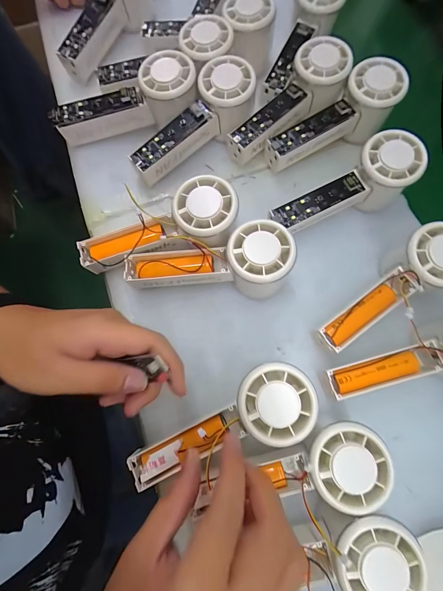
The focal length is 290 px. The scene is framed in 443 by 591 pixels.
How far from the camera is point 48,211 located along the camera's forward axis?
3.586ft

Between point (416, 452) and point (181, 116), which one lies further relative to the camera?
point (181, 116)

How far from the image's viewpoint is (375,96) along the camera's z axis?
0.946ft

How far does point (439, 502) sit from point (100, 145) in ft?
1.582

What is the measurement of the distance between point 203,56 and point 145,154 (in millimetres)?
118

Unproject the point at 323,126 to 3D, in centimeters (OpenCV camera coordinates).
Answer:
(10.5, -17.5, 29.5)

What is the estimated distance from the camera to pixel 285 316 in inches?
11.15

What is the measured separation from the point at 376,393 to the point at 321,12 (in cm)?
41.7

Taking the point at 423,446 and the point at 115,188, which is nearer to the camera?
the point at 423,446

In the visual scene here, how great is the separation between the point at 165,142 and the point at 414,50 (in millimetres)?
515

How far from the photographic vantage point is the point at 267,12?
305 millimetres

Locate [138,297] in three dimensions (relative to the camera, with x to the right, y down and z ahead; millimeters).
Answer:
(-82, 2, 283)

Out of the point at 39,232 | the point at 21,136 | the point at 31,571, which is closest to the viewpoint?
the point at 31,571

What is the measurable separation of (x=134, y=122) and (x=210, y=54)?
0.342 feet

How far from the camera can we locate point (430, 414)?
266 millimetres

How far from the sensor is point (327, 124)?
0.971ft

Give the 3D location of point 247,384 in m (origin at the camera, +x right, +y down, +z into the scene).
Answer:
(0.019, 0.066, 0.212)

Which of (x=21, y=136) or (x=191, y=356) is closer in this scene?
(x=191, y=356)

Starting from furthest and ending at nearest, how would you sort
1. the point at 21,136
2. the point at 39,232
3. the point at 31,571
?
the point at 39,232 > the point at 21,136 > the point at 31,571

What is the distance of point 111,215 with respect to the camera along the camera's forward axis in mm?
312

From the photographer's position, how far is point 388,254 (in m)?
0.297

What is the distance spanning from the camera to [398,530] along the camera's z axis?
0.621ft

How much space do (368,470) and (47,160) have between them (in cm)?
106.1
